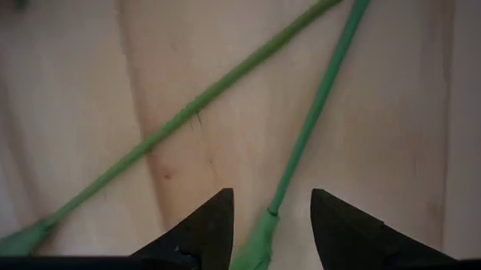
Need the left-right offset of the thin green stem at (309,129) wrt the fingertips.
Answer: 0.6 inches to the right, approximately.
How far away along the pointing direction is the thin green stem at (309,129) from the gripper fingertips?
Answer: Something like 0.9 inches.
